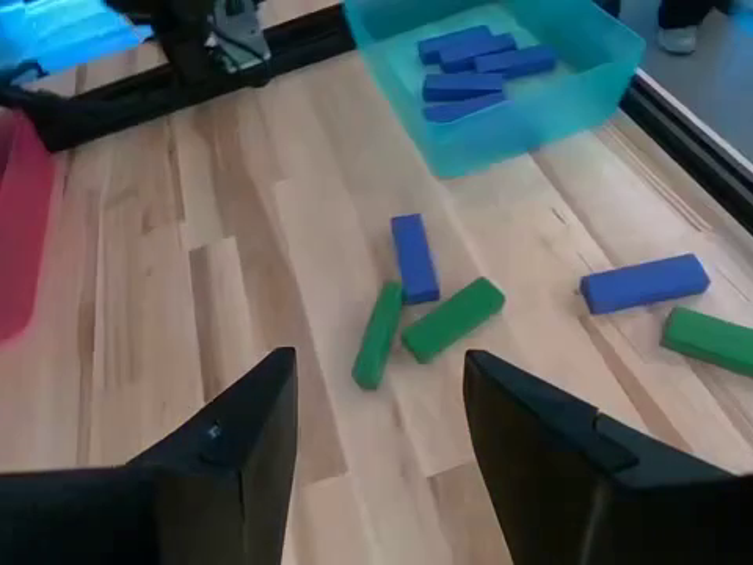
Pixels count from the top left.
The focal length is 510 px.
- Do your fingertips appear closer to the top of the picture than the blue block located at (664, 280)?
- no
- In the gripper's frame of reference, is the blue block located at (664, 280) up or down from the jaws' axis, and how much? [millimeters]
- down 61 mm
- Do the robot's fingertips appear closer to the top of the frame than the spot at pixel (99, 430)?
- yes
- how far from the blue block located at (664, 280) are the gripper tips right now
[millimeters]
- ~302 mm
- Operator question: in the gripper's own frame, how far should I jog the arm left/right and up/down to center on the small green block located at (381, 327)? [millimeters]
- right 12 mm, down 98 mm
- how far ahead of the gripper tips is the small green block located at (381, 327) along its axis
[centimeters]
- ~22.6 cm
